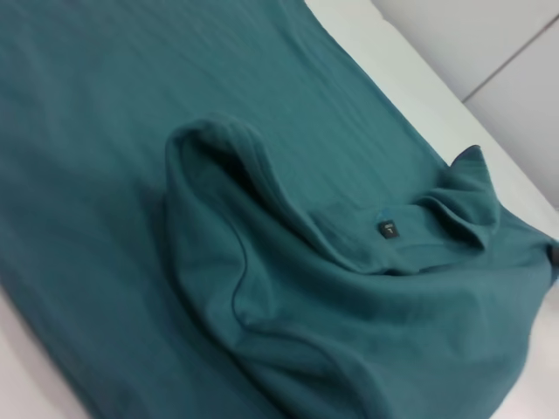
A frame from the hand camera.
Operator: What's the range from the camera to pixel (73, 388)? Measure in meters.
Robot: ~0.192 m
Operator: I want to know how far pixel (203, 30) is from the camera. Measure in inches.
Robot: ~17.3 in
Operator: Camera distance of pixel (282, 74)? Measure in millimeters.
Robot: ~483 mm
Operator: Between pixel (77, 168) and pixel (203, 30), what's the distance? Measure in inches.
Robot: ~8.9 in
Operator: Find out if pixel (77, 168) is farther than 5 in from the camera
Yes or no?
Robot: yes
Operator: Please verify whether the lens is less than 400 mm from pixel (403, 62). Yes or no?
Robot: no
